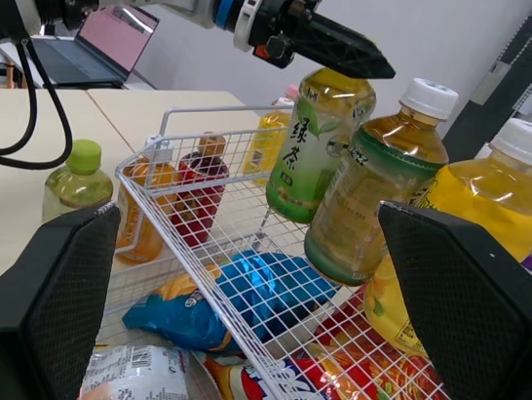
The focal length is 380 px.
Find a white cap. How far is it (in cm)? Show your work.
Pixel: (431, 99)
Opposite edges: (407, 89), (452, 108)
Apparent span = √((452 - 407)² + (108 - 89)²) = 49 px
Physical span ≈ 2.8 cm
Depth = focal length × physical span / apparent span = 380 × 2.8 / 49 = 21.7 cm
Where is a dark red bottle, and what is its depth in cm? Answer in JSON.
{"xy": [204, 166], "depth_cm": 42.1}
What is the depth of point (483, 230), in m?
0.073
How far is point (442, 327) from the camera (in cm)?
7.5
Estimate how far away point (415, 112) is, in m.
0.234
